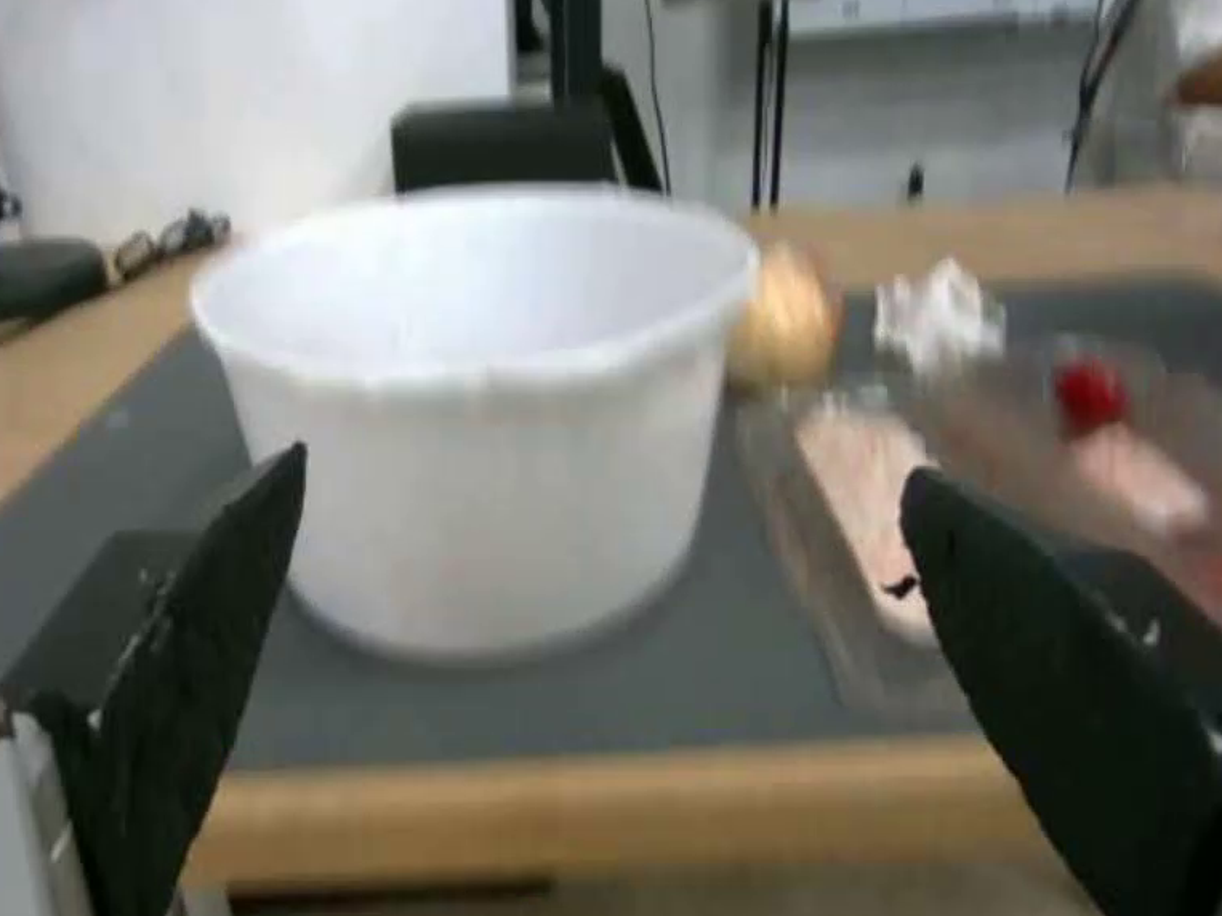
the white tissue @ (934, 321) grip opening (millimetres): 56
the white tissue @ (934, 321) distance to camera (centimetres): 46.6
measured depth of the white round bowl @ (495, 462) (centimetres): 23.9
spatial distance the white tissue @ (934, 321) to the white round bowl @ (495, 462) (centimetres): 34.5
